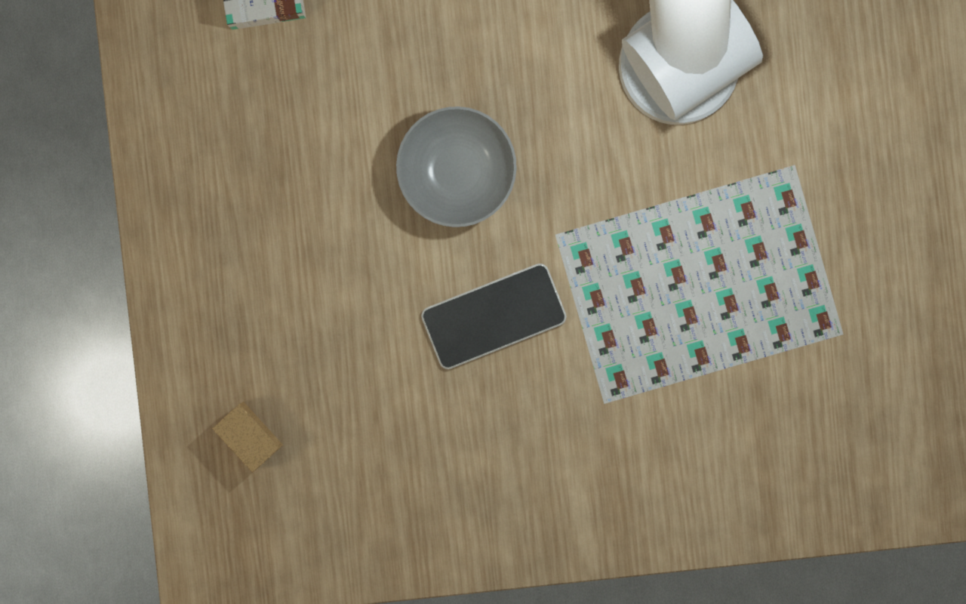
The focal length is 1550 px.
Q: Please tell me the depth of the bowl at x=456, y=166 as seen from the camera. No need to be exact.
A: about 185 cm
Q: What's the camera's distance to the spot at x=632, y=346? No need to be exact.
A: about 185 cm
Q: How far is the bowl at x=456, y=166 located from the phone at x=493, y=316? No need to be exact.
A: about 18 cm
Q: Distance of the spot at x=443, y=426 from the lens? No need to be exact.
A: about 186 cm
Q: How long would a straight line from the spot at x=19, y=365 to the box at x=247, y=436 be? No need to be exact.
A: about 112 cm
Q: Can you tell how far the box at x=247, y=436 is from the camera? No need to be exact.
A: about 182 cm
